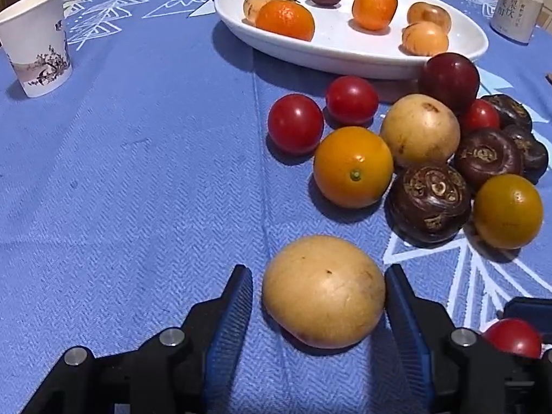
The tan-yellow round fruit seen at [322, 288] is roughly 43 mm across.
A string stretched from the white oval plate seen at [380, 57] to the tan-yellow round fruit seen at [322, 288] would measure 150 mm.
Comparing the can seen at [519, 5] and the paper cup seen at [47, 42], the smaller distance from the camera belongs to the paper cup.
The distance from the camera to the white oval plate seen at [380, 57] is 194 mm.
